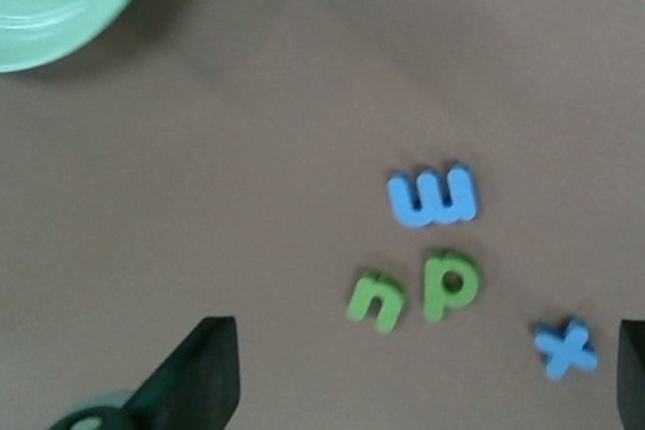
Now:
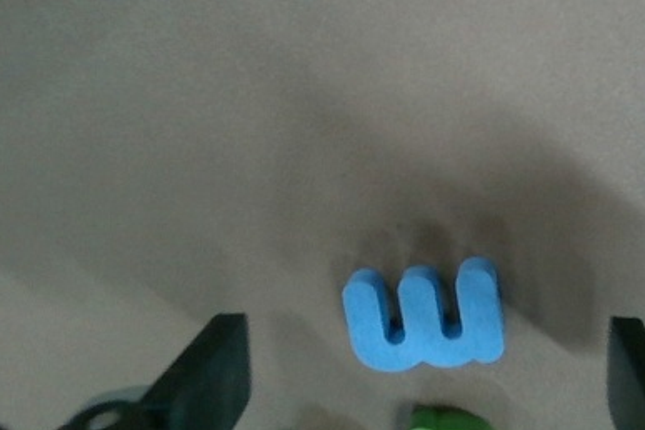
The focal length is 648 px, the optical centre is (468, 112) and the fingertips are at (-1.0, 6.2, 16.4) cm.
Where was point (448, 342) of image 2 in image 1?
[445, 210]
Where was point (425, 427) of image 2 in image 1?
[436, 258]
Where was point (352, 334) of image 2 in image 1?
[393, 208]
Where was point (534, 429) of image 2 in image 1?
[497, 259]
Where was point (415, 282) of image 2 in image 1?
[426, 178]
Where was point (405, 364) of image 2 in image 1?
[423, 223]
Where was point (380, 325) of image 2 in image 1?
[408, 202]
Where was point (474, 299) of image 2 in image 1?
[458, 186]
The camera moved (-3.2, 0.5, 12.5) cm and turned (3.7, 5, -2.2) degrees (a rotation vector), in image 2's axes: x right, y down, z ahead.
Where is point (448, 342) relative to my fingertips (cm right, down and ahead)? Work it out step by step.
Match in image 1: (445, 210)
Lens distortion: small
With the camera's turn undone = (445, 210) rotated by (-3.7, -5, 2.2) degrees = (383, 252)
Disparity in y = 252 - 342 = -90 px
Pixels from centre = 252 - 112 = 140 px
Depth = (focal length × move down - pixels from centre × move ahead) / disparity = (648 × 0.5 - 140 × 12.5) / (-90) = (324 - 1750) / (-90) = -1426 / (-90) = 15.8 cm
Right of the camera = (x - centre x) × depth / focal length = (448 - 468) × 15.8 / 648 = -0.5 cm
Down from the camera = (y - centre y) × depth / focal length = (342 - 112) × 15.8 / 648 = 5.6 cm
Offset = (right, down, depth) - fingertips = (-0.5, 5.6, 15.8) - (-1.0, 6.2, 16.4) = (0.5, -0.6, -0.6) cm
Between the fingers? yes
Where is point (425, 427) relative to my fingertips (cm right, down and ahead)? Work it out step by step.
Match in image 1: (436, 258)
Lens distortion: small
With the camera's turn undone = (436, 258) rotated by (-3.7, -5, 2.2) degrees = (371, 302)
Disparity in y = 302 - 427 = -125 px
Pixels from centre = 302 - 112 = 190 px
Depth = (focal length × move down - pixels from centre × move ahead) / disparity = (648 × 0.5 - 190 × 12.5) / (-125) = (324 - 2375) / (-125) = -2051 / (-125) = 16.4 cm
Right of the camera = (x - centre x) × depth / focal length = (425 - 468) × 16.4 / 648 = -1.1 cm
Down from the camera = (y - centre y) × depth / focal length = (427 - 112) × 16.4 / 648 = 8.0 cm
Offset = (right, down, depth) - fingertips = (-1.1, 8.0, 16.4) - (-1.0, 6.2, 16.4) = (-0.1, 1.8, 0.0) cm
Between the fingers? no
